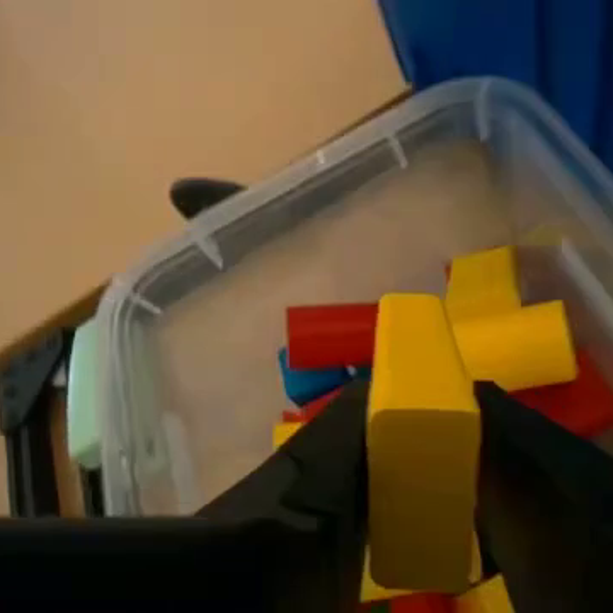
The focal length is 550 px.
Prompt: On which side, left or right, of the fingers is the yellow wedge-shaped block seen at (482, 281)?
Response: Should be right.

Prompt: How far am I from the red plastic block seen at (331, 329), measured at the fingertips in centimetres?
Response: Looks like 13.6 cm.

Prompt: What's the z-distance of the yellow wedge-shaped block seen at (482, 281) from the camera in centimetres?
Response: The camera is 23.2 cm from the yellow wedge-shaped block seen at (482, 281).

